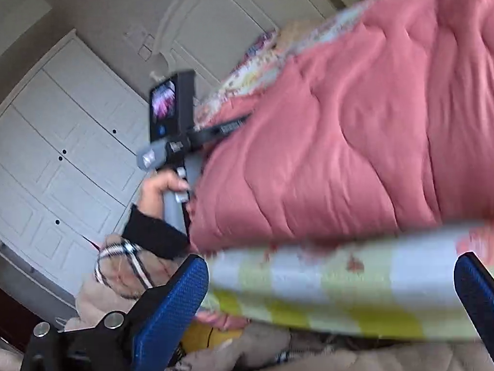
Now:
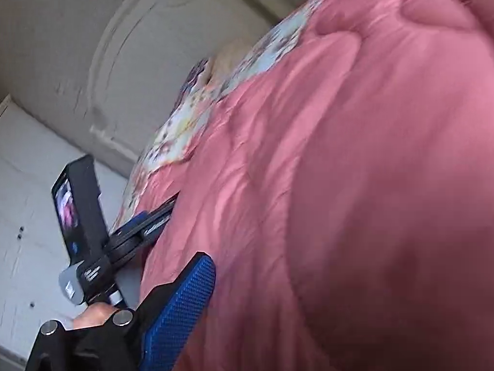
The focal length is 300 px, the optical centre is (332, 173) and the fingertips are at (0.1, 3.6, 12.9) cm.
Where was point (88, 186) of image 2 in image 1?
[187, 89]
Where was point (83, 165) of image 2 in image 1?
[187, 75]
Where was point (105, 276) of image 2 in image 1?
[182, 152]
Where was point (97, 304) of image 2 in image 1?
[169, 170]
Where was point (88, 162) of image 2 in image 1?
[188, 74]
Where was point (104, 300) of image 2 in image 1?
[174, 170]
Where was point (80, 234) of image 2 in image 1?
[173, 120]
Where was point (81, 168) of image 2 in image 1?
[185, 76]
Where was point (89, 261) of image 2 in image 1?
[176, 138]
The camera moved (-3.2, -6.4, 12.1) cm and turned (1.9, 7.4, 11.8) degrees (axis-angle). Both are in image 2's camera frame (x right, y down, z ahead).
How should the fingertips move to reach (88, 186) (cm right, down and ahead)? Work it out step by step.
Match in image 1: (187, 89)
Lens distortion: too large to triangulate
Estimated depth ≈ 19.9 cm
Right of the camera ≈ -21.5 cm
Down from the camera ≈ 1.2 cm
From the fingertips = (right, down, depth) − fingertips = (-21.5, 1.2, 19.9) − (0.1, 3.6, 12.9) = (-21.6, -2.4, 7.0) cm
Is that point where the fingertips would close? no
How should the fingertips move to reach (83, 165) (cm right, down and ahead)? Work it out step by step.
Match in image 1: (187, 75)
Lens distortion: too large to triangulate
Estimated depth ≈ 19.9 cm
Right of the camera ≈ -22.3 cm
Down from the camera ≈ -0.7 cm
From the fingertips = (right, down, depth) − fingertips = (-22.3, -0.7, 19.9) − (0.1, 3.6, 12.9) = (-22.4, -4.3, 7.0) cm
Is that point where the fingertips would close? no
